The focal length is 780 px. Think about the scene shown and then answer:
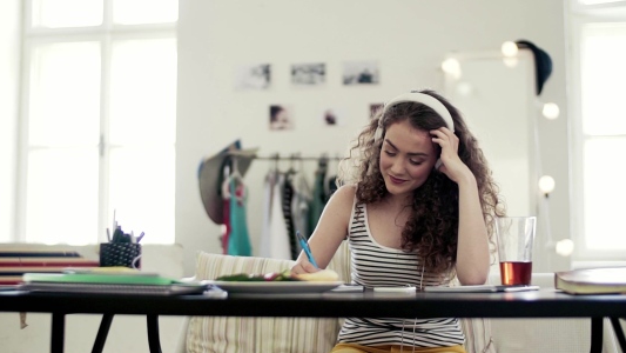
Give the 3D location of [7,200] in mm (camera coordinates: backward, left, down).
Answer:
(-4917, 1929, 152)

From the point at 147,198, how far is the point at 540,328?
3.26m

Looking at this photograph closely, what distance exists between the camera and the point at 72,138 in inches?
200

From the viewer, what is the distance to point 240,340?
7.38 ft

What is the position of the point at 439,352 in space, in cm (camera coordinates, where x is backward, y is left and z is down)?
(-169, -27, 38)

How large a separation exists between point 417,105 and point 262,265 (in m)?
0.75

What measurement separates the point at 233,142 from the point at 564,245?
6.29 feet

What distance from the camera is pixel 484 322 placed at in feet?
7.18

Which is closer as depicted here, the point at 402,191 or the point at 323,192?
the point at 402,191

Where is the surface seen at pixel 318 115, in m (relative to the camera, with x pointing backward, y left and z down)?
(-4.45, -0.03, -0.35)

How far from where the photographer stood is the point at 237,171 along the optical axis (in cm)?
440

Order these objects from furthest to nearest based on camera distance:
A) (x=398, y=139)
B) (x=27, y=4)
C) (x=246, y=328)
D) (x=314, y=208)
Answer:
(x=27, y=4)
(x=314, y=208)
(x=246, y=328)
(x=398, y=139)

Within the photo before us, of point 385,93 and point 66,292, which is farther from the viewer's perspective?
point 385,93

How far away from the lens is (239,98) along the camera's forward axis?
178 inches

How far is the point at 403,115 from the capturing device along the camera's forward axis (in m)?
1.82

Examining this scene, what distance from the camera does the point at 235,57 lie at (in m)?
4.56

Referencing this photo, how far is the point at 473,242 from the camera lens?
172 cm

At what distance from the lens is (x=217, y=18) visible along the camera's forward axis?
4.60 metres

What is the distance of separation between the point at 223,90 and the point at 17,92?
146 centimetres

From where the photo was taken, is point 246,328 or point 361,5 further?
point 361,5

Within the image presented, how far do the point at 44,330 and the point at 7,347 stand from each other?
266 mm

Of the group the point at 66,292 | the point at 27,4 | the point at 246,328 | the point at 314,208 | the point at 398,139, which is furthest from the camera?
the point at 27,4

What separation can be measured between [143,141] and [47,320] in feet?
6.05
